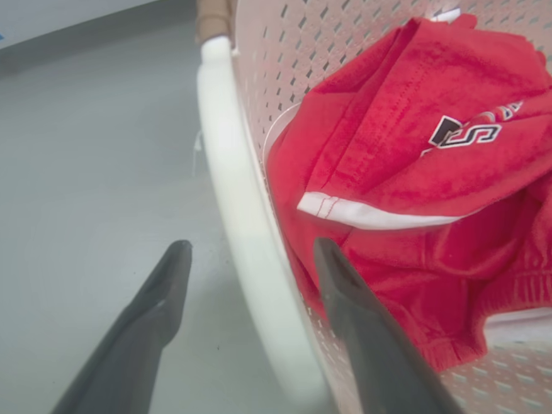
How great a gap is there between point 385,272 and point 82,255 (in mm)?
209

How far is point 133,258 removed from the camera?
8.70 inches

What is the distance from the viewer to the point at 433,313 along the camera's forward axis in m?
0.171

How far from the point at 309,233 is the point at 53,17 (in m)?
0.218

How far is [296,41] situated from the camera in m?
0.161

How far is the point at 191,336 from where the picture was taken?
21.8 cm

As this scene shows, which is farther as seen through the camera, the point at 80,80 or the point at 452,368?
the point at 80,80

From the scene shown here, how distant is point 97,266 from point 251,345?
0.420 feet

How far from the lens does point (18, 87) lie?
226 mm

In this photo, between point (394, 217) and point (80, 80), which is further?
point (80, 80)

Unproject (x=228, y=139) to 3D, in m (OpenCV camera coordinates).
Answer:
(-0.011, -0.016, 0.074)

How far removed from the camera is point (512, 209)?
152 mm

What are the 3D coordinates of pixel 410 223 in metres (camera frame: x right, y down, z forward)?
(0.068, 0.009, 0.158)

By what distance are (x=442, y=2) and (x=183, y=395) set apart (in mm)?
305

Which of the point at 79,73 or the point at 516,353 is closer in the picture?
the point at 516,353

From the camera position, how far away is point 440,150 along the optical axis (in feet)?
0.517

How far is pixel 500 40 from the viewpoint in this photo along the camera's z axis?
0.543 feet

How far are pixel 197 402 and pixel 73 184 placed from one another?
186 millimetres

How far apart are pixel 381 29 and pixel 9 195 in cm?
28.0

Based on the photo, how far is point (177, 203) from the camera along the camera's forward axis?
22.8cm

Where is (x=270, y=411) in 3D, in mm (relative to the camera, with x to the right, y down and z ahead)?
(-4, 151, 217)
